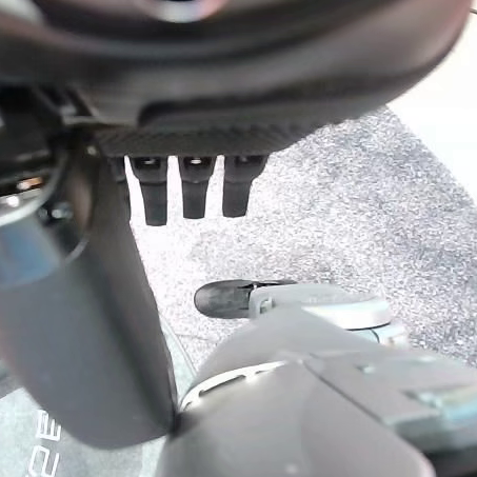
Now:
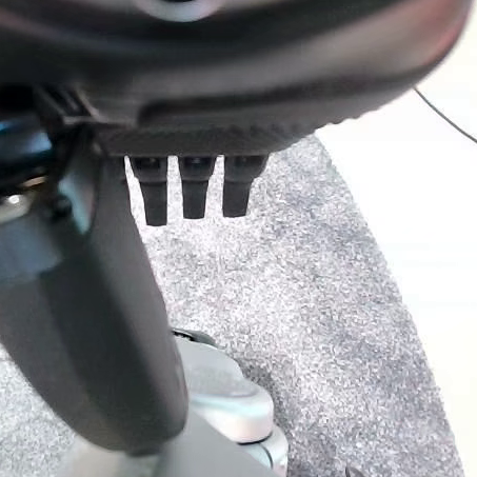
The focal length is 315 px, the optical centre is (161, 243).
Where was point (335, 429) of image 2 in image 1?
[433, 333]
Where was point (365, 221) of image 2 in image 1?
[418, 138]
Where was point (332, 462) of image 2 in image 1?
hidden
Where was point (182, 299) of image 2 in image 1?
[261, 256]
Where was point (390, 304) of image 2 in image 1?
[462, 209]
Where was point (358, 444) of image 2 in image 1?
[459, 342]
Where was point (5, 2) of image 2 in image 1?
on the gripper
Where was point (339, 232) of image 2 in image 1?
[394, 156]
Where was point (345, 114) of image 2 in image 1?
on the gripper
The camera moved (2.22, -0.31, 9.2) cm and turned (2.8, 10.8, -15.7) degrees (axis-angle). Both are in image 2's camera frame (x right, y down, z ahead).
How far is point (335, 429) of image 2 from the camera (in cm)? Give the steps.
Same point in image 1: (433, 333)
Lens distortion: small
Without the rotation = (433, 333) rotated by (-2.8, -10.8, 15.7) degrees = (316, 394)
Parallax in y = 394 - 429 = -35 px
Pixels from centre = 394 - 243 = 151 px
Depth = (focal length * move down - pixels from centre * move ahead) / parallax = (315 * (-0.31) - 151 * 9.2) / (-35) = (-97.65 - 1389.2) / (-35) = -1486.85 / (-35) = 42.5 cm
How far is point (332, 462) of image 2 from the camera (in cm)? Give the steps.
Same point in image 1: hidden, so can't triangulate
Depth by eye ~ 42.2 cm
